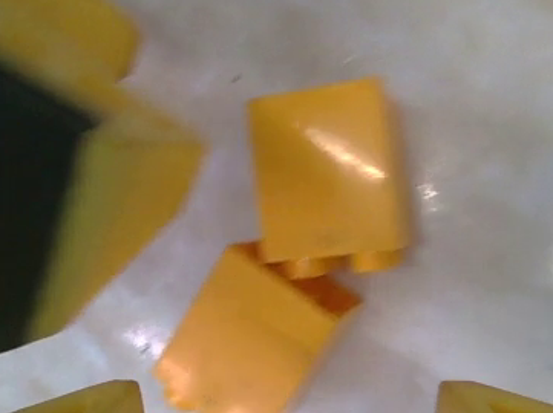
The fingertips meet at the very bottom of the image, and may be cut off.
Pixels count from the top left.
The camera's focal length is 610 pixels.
- forward distance from fingertips along the gripper's pointing direction to the yellow lego @ (258, 331): 41 millimeters
